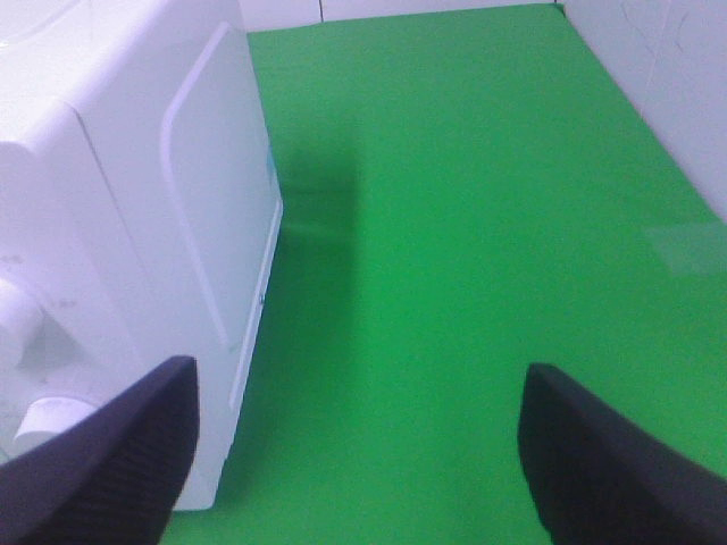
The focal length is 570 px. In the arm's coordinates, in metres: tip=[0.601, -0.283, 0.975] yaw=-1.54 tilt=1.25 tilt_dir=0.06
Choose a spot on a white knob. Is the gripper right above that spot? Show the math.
White knob: at (21, 315)
Spot straight below the gripper: below the picture
Error right in the picture ≈ -0.130 m
Error up in the picture ≈ 0.079 m
Picture right, in the arm's axes = (cos(yaw), sin(yaw)) = (cos(-1.54), sin(-1.54)) = (0.031, -1.000)
Picture up, in the arm's axes = (-sin(yaw), cos(yaw)) = (1.000, 0.031)
Move = error right * picture right + error up * picture up = -0.130 * (0.031, -1.000) + 0.079 * (1.000, 0.031) = (0.075, 0.132) m
Goal = tip + move = (0.601, -0.283) + (0.075, 0.132) = (0.676, -0.151) m
Distance to move = sqrt(0.075^2 + 0.132^2) = 0.152 m
Lined up (within 0.02 m)? 0.152 >= 0.02, so no
